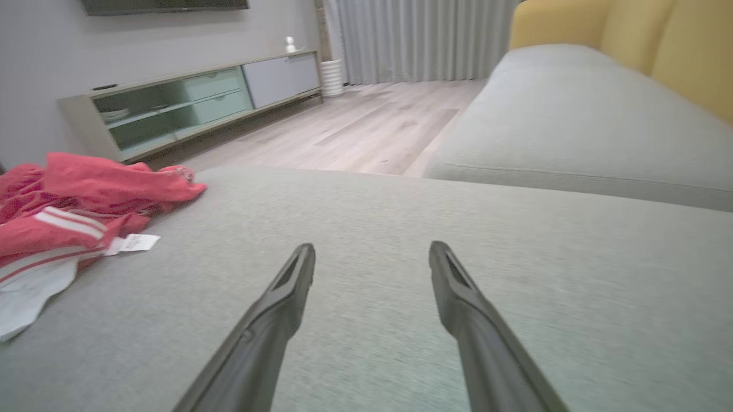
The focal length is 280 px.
- Quick one: depth of point (274, 72), in meters? Answer in JSON.
- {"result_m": 2.31}
- Quick one: depth of point (557, 325), in meters? Answer in JSON.
- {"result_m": 0.17}
- Quick one: depth of point (105, 75), in meters? Answer in JSON.
- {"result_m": 1.63}
- Quick one: depth of point (406, 88), in meters? Answer in JSON.
- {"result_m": 3.12}
- Quick one: depth of point (391, 62), in meters? Answer in JSON.
- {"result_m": 3.46}
- Quick one: depth of point (63, 188), in meters? Answer in JSON.
- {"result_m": 0.31}
